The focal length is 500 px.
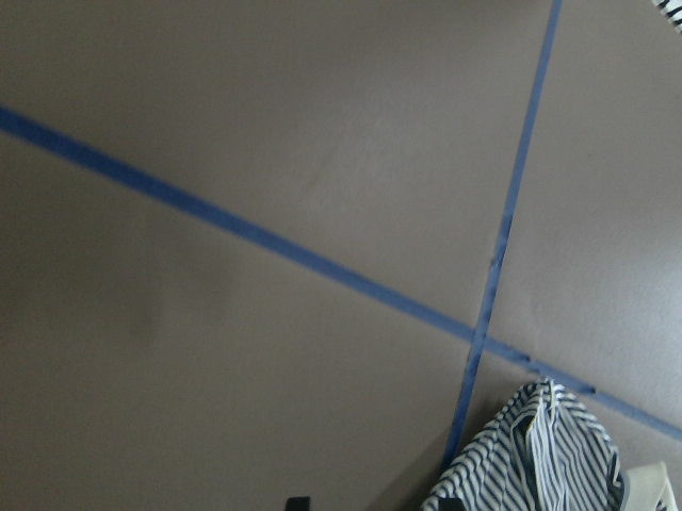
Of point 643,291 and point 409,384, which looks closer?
point 409,384

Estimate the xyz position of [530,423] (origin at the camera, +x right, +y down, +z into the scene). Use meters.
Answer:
(0.127, 0.111, 0.333)

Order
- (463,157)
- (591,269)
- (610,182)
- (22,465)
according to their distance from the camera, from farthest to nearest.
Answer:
(610,182), (591,269), (463,157), (22,465)

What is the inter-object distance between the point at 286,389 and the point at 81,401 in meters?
0.09

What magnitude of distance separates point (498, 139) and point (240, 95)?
18.9cm

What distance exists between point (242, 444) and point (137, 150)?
0.15 m

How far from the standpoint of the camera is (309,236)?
0.27 m

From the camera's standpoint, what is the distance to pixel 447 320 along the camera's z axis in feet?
1.02

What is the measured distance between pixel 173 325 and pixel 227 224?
5.5 cm

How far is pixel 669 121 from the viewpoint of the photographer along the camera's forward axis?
0.47 metres

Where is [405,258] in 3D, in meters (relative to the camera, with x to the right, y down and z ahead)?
(0.039, 0.000, 0.299)

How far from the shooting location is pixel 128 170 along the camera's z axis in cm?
22.6

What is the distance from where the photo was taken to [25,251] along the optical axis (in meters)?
0.20

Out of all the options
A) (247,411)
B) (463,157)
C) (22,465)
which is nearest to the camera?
(22,465)

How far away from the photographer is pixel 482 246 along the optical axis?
332mm

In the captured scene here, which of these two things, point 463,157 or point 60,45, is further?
point 463,157

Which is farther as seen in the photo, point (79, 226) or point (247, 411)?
point (247, 411)

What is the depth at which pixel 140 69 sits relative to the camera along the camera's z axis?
0.767ft

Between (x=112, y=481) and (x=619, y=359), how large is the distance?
0.37m

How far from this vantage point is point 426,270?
30.6 centimetres

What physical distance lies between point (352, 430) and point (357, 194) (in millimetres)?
133

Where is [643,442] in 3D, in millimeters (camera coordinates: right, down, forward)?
(249, 152, 407)

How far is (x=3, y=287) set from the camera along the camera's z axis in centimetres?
19.9
